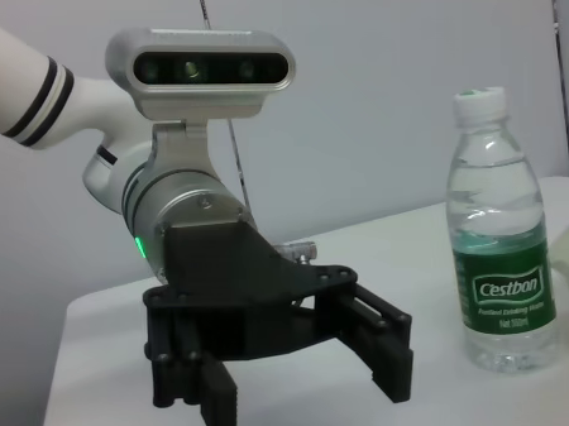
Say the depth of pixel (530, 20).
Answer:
89.9 cm.
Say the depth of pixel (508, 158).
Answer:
46.0 cm.
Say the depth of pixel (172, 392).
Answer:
29.6 cm.
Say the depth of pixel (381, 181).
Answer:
91.7 cm.
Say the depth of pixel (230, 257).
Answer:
35.7 cm.
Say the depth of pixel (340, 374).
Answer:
53.5 cm.
